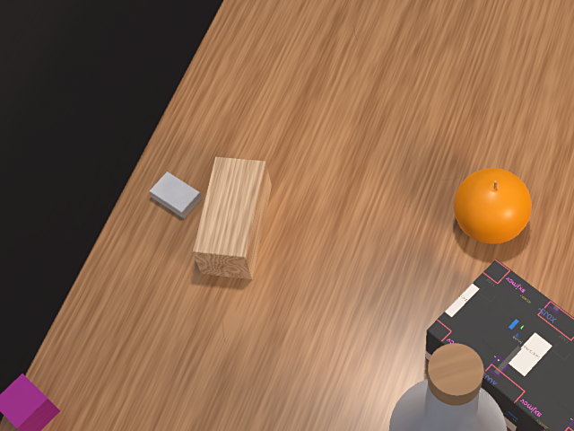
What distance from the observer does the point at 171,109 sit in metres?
1.006

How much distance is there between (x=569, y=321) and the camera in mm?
773

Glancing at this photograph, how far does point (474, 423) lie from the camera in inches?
22.38

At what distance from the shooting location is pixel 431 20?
1.028 metres

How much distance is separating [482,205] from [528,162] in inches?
4.50

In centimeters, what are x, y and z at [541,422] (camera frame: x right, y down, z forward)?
(19.7, 16.0, 73.4)

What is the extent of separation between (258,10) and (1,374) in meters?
0.643

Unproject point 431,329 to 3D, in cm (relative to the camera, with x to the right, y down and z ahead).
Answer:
(11.9, 9.4, 78.2)

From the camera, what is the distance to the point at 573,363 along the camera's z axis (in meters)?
0.755

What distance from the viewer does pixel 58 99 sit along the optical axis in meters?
1.279

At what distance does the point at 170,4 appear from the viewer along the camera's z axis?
1.523 metres

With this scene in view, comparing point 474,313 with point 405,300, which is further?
point 405,300

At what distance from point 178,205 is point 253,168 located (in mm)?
87

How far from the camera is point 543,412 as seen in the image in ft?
2.421

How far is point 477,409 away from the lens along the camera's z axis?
562 millimetres

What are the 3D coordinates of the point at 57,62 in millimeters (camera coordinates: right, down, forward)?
(-303, -202, 1253)

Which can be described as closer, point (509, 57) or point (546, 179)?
point (546, 179)

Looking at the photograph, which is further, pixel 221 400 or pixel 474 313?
pixel 221 400

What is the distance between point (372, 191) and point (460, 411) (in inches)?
16.36

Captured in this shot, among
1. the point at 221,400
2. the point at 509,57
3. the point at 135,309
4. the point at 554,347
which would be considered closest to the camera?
the point at 554,347

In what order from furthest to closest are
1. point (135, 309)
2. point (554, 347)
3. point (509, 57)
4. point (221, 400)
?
point (509, 57), point (135, 309), point (221, 400), point (554, 347)

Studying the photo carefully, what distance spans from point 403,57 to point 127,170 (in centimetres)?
65.9

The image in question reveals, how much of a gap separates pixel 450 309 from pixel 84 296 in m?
0.349
